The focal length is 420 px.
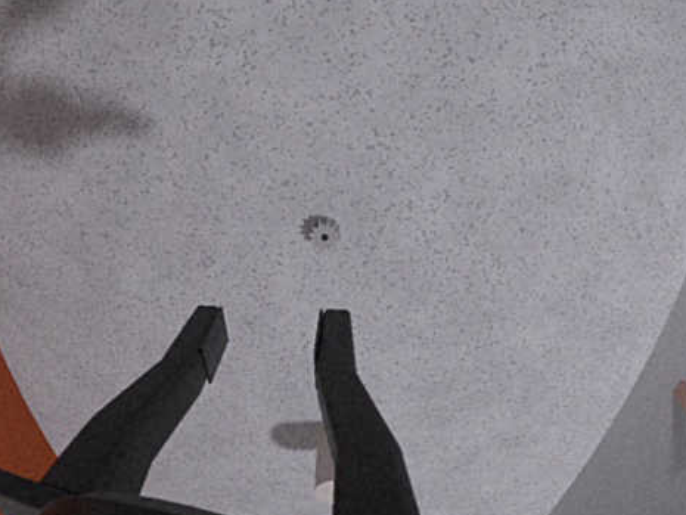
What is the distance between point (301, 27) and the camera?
261 millimetres

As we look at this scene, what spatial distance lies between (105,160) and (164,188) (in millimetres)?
58

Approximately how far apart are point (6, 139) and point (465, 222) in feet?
1.35

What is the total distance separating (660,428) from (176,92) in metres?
2.87

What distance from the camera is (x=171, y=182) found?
31.3 cm

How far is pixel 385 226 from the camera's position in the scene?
12.99 inches

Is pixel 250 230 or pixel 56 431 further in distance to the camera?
pixel 56 431

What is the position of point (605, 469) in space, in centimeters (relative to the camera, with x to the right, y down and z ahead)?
(164.6, 133.8, 207.7)

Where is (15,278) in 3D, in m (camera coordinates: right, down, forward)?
(-0.345, 0.021, 0.355)

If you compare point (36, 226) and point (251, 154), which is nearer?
point (251, 154)

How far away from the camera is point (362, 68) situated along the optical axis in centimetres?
27.5

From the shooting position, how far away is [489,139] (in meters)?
0.30

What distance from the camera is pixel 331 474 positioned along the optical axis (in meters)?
0.37

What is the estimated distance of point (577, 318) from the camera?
37.2 cm

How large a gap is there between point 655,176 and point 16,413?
913mm

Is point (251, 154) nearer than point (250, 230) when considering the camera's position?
Yes

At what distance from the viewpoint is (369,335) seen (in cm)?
37.9

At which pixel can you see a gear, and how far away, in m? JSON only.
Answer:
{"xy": [322, 238], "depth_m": 0.324}
